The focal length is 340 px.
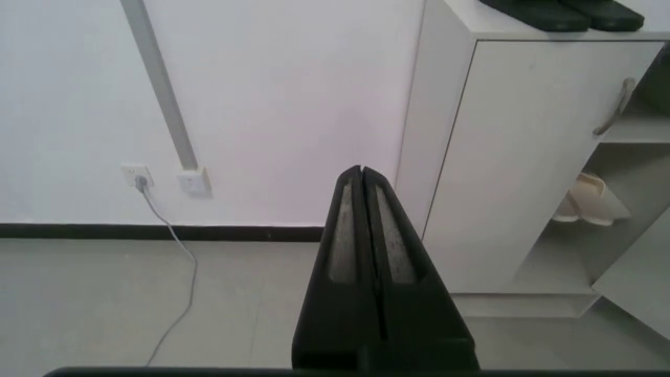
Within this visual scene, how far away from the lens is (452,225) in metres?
0.566

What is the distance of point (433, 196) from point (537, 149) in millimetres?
153

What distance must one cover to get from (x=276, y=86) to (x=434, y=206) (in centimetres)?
36.8

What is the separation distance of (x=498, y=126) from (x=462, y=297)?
51.3 cm

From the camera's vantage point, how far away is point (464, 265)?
0.649 m

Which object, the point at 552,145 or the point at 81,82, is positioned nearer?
the point at 552,145

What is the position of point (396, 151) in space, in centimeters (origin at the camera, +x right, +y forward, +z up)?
(14.4, 74.9, 9.2)

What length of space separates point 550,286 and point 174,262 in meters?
0.901

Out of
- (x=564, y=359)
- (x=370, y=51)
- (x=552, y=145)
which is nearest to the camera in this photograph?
(x=552, y=145)

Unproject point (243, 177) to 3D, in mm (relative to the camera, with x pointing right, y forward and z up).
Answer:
(-203, 798, 37)

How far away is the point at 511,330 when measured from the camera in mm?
790

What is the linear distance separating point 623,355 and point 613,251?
288mm

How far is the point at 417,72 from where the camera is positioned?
1.972 feet

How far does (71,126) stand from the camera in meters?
0.711

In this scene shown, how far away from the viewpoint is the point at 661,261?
0.589 meters

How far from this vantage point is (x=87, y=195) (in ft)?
2.754

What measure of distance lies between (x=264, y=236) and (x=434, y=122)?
58.6cm

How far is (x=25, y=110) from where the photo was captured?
68.6cm

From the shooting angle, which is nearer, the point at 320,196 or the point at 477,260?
the point at 477,260

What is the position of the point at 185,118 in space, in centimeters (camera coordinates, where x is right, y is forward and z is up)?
(-29.5, 69.8, 15.2)

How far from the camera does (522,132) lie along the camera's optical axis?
444mm

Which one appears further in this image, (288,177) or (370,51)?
(288,177)

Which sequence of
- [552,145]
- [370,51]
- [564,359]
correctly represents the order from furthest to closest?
[564,359]
[370,51]
[552,145]
